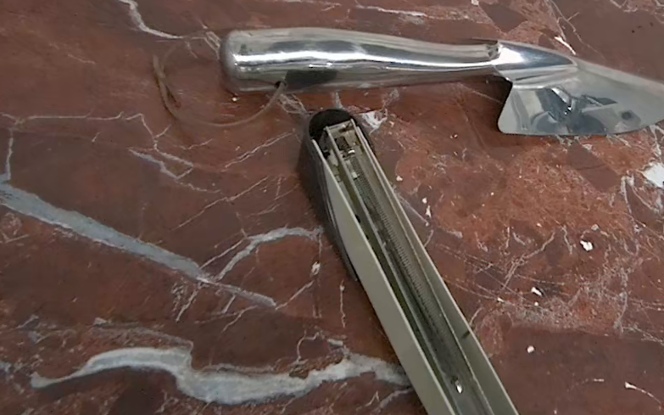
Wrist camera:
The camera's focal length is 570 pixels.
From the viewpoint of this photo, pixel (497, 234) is 269 mm away.
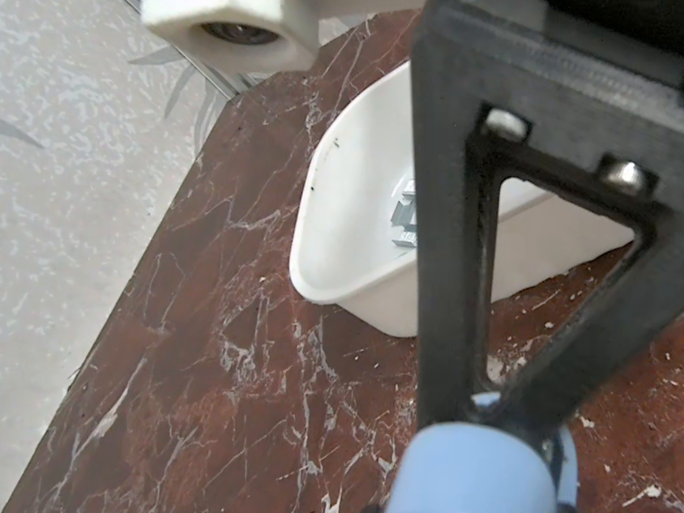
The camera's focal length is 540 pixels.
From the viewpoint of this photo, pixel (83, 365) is 602 mm away.
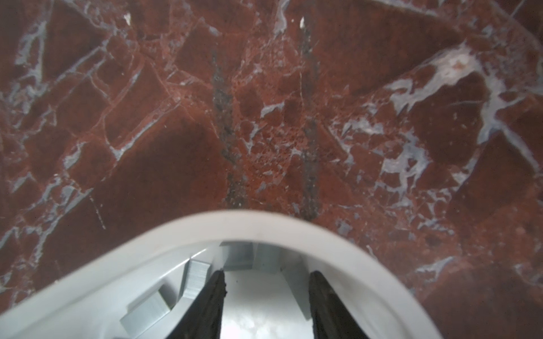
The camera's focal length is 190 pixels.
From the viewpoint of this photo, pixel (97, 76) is 113 mm away.
